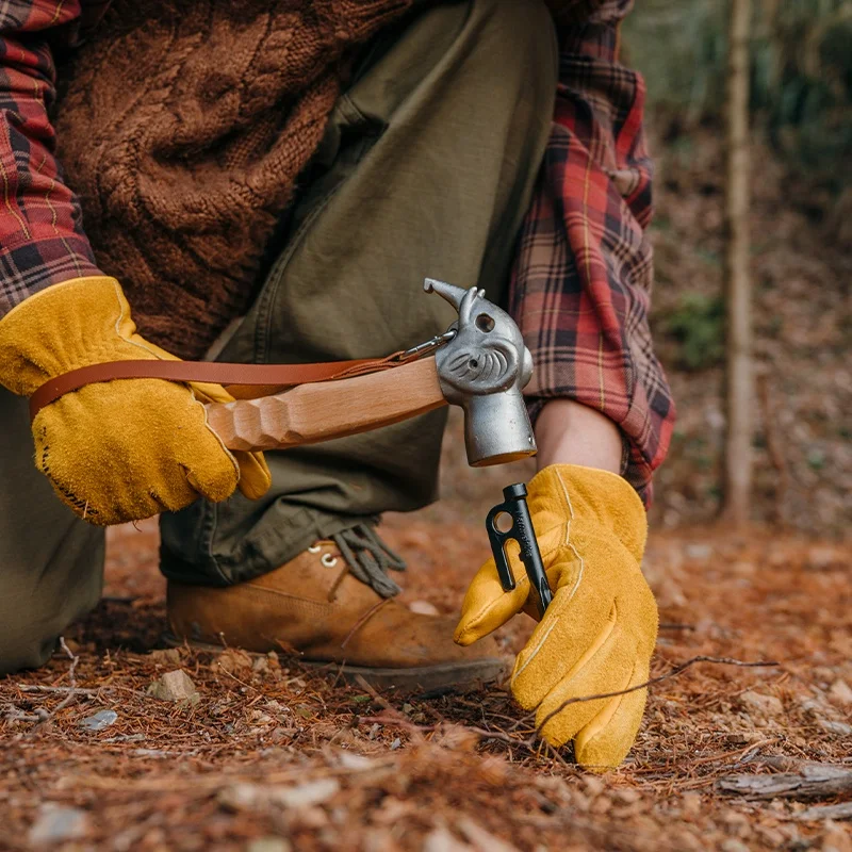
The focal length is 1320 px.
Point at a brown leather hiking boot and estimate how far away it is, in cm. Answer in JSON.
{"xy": [331, 624], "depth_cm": 107.0}
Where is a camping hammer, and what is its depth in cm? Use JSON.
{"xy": [408, 391], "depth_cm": 89.0}
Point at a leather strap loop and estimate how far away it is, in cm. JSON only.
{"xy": [212, 372], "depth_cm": 91.4}
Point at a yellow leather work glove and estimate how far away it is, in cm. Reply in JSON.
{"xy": [577, 611], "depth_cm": 88.3}
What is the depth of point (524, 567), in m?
0.909
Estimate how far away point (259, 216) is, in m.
1.109
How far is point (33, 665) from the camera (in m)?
1.038
